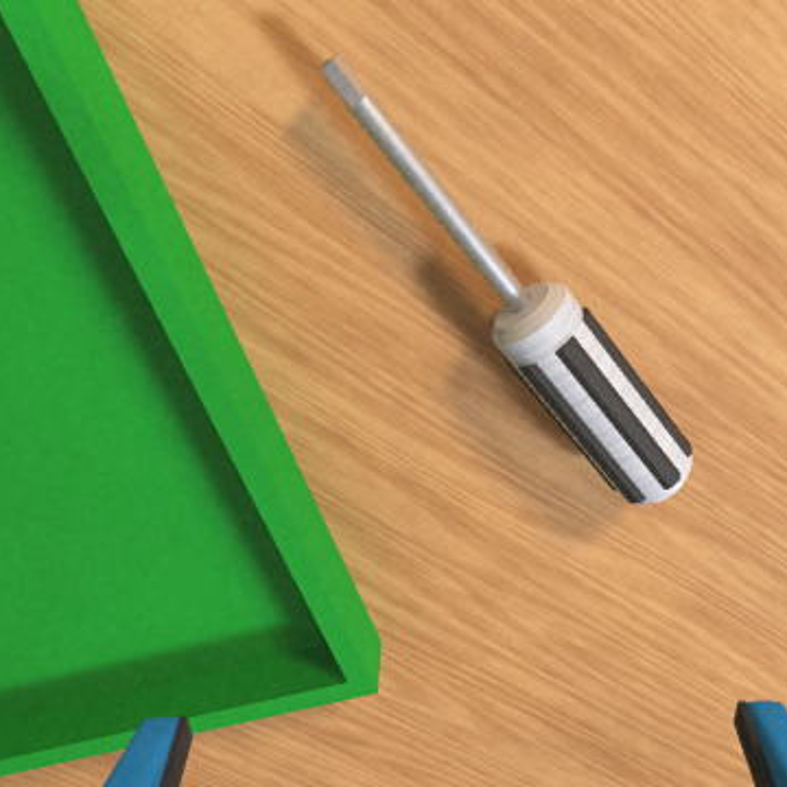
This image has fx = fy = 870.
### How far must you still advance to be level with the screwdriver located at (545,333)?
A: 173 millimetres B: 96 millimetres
B: 96 millimetres

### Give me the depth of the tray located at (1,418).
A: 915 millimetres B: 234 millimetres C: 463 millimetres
B: 234 millimetres

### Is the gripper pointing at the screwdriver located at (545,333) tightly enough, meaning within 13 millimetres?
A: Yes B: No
B: No

